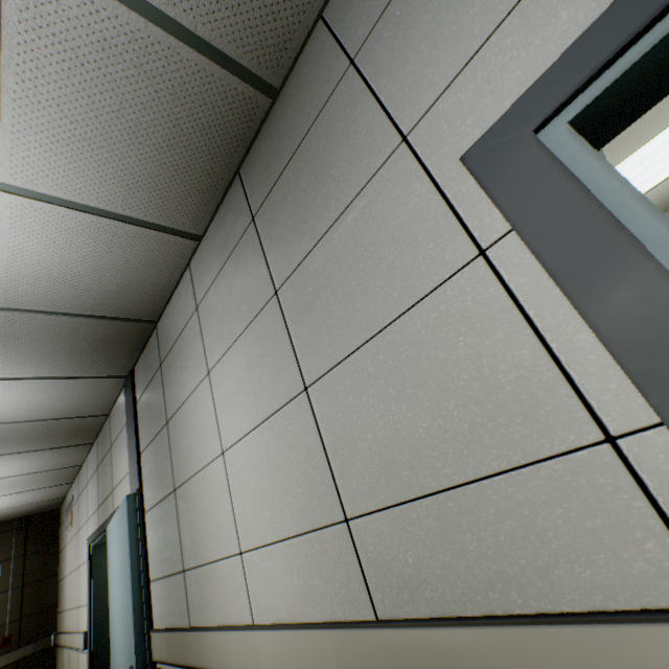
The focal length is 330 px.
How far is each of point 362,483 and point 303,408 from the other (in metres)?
0.38

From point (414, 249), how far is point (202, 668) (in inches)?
91.1

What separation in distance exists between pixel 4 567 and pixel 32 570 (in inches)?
17.2

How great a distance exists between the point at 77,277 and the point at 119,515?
6.10 feet

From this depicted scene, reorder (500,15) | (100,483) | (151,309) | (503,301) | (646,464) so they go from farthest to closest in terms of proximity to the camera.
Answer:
(100,483) > (151,309) > (500,15) > (503,301) > (646,464)

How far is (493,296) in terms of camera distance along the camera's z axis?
831mm

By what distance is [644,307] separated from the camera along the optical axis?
2.00 ft

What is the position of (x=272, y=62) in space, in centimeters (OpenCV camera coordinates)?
(-28, -123, 151)

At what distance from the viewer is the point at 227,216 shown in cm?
199

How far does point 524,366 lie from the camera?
770 millimetres

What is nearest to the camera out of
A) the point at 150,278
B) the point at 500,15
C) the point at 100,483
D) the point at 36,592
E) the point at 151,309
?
the point at 500,15

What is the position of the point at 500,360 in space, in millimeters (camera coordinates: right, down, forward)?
(401, 62, 810)

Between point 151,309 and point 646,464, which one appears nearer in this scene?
point 646,464

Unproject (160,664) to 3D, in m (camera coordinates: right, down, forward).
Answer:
(-1.19, 2.26, 2.29)

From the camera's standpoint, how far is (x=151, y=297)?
2.54 metres

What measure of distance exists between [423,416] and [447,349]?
0.20 metres

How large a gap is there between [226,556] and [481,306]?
5.78 feet

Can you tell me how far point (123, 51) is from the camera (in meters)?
1.32

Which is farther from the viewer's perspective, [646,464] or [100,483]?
[100,483]

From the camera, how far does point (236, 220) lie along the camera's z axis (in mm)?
1898

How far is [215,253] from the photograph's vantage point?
208 cm

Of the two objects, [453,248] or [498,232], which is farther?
[453,248]

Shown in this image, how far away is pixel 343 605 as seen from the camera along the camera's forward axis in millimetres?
1121
